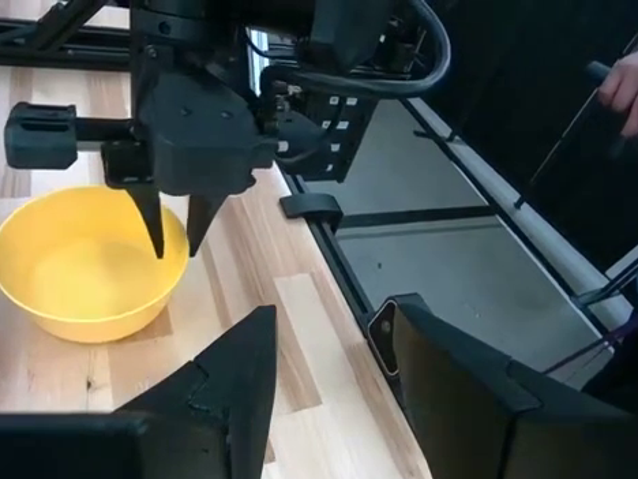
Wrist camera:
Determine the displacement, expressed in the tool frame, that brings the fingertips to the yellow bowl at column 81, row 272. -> 17.2 cm to the left / 7.0 cm down / 20.0 cm forward
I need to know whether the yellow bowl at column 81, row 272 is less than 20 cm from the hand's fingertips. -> no
